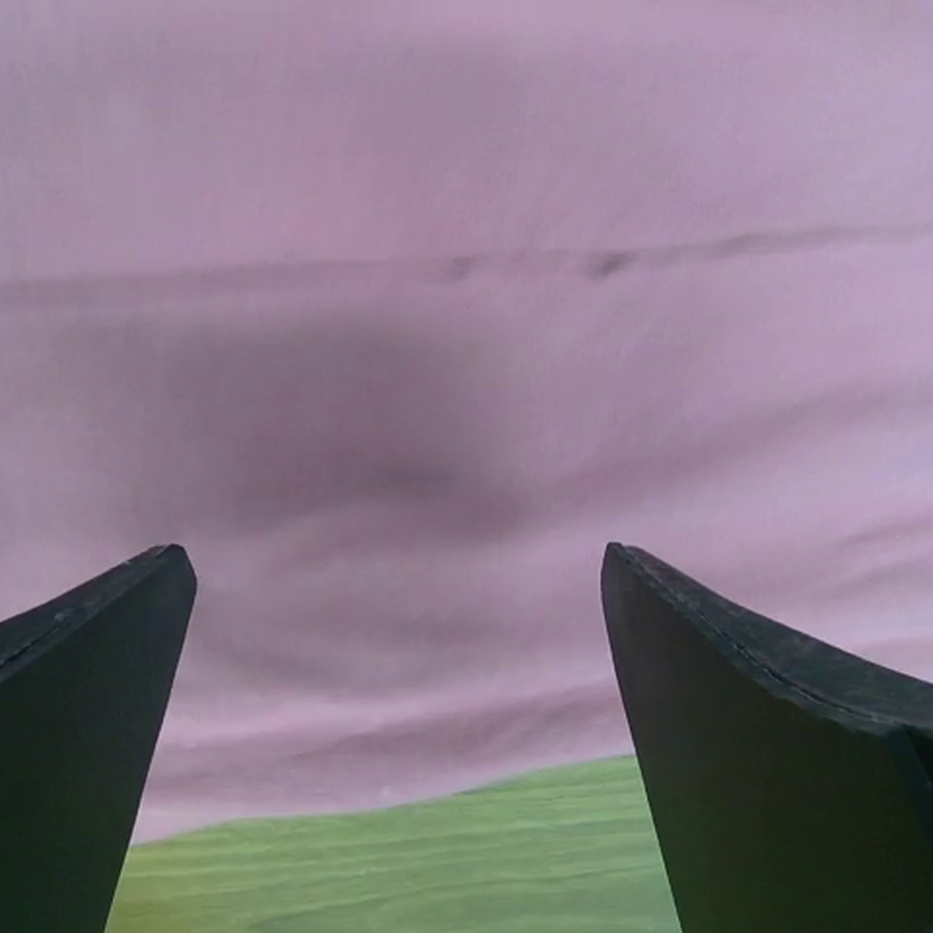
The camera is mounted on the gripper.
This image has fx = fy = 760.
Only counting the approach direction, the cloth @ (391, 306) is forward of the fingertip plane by 5 cm.
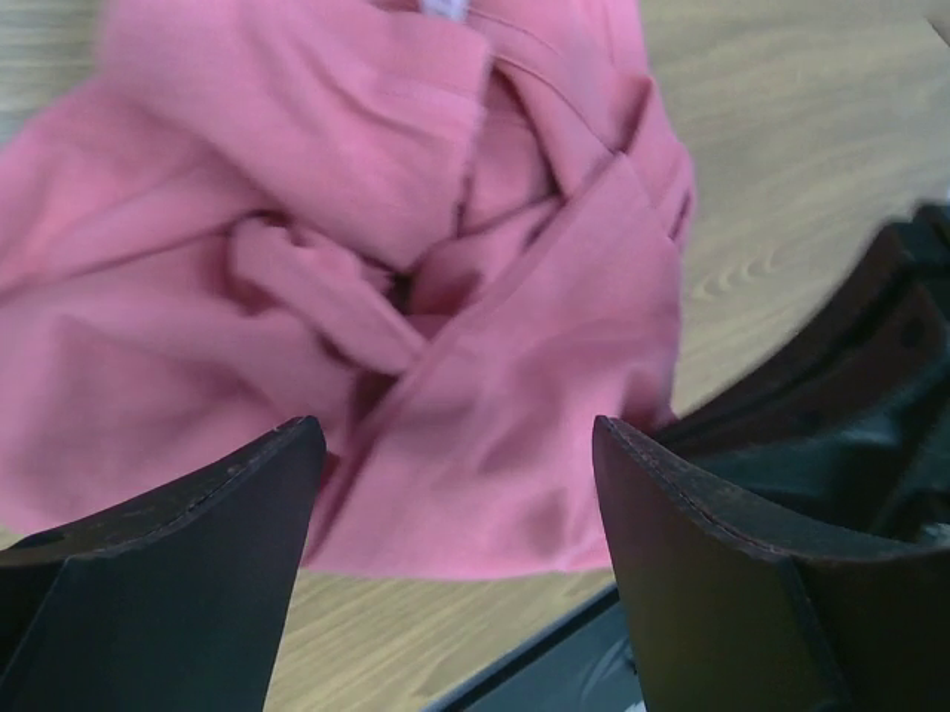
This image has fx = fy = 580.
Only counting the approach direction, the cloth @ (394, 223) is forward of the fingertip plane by 5 cm.
